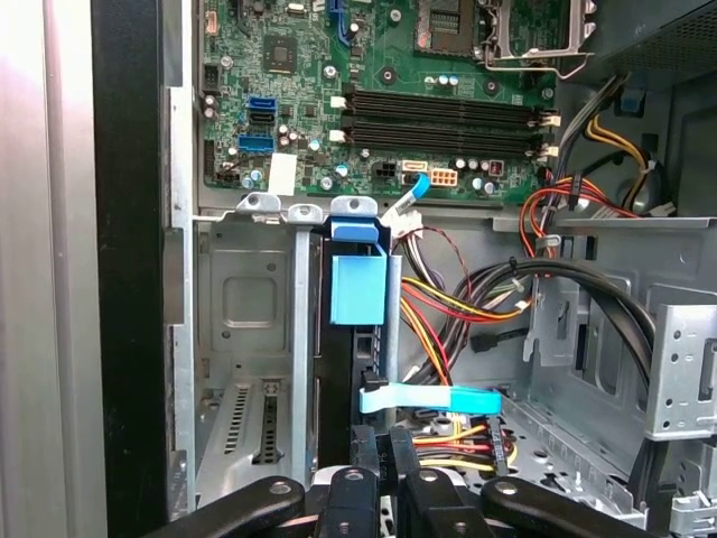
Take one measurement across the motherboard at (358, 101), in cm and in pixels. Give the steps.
True size ≈ 24.4 cm
Edges: (203, 101), (552, 101)
Apparent size = 552 − 203 = 349 px
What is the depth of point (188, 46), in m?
0.140
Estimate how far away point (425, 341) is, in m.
0.276
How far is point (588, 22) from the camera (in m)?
0.293
